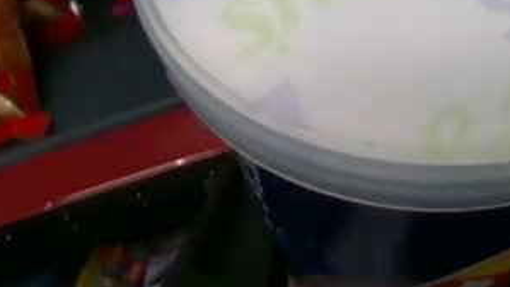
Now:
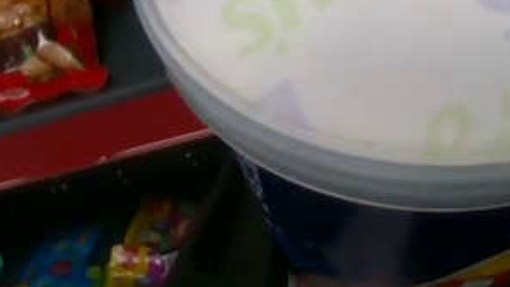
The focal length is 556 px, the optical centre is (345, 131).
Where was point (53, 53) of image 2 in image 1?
out of view
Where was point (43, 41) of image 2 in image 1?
out of view
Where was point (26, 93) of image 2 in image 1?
out of view
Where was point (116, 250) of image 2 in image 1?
out of view
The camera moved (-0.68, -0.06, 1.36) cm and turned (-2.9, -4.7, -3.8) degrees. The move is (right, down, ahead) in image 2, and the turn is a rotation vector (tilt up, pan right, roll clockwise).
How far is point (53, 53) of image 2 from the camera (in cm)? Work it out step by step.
Same point in image 1: out of view, so can't triangulate
Depth ~ 41.4 cm
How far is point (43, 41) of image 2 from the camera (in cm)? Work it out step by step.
Same point in image 1: out of view, so can't triangulate
Depth ~ 41.5 cm
